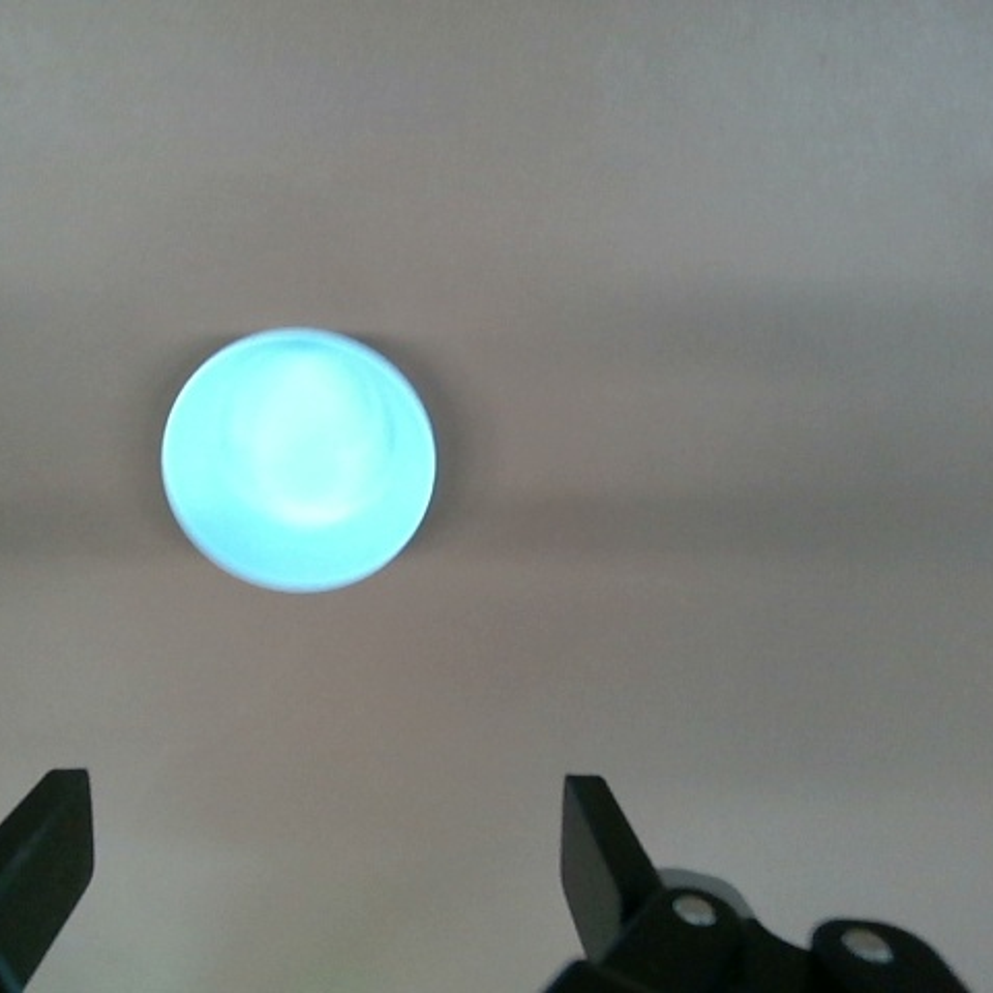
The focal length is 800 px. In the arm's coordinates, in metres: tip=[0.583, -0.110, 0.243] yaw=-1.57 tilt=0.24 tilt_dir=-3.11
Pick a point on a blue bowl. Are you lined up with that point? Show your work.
Blue bowl: pixel (301, 460)
Spot straight below the gripper: (356, 446)
Gap right in the image ≈ -0.027 m
Gap up in the image ≈ -0.007 m
Image right, in the arm's axes = (cos(yaw), sin(yaw)) = (cos(-1.57), sin(-1.57)) = (0.001, -1.000)
Image up, in the arm's axes = (-sin(yaw), cos(yaw)) = (1.000, 0.001)
Move = gap right × image right + gap up × image up = -0.027 × (0.001, -1.000) + (-0.007) × (1.000, 0.001) = (-0.007, 0.027) m
New position = tip + move = (0.583, -0.110) + (-0.007, 0.027) = (0.576, -0.083) m
Length of the move = √((-0.007)² + 0.027²) = 0.028 m
Lined up (within 0.02 m)? 0.028 ≥ 0.02, so no
